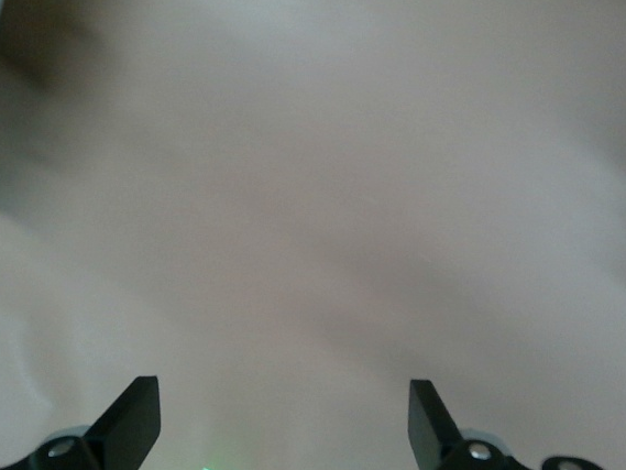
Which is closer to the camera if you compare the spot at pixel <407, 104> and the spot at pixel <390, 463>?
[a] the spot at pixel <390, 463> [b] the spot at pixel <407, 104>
b

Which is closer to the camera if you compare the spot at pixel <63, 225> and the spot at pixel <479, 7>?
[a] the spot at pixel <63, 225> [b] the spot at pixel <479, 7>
b

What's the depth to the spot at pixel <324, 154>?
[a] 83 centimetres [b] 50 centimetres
b

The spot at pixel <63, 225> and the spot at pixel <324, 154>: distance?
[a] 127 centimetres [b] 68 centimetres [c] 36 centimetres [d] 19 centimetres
c

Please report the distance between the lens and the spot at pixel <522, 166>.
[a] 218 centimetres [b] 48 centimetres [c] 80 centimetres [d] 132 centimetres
b

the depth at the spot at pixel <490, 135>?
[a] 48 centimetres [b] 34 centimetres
a

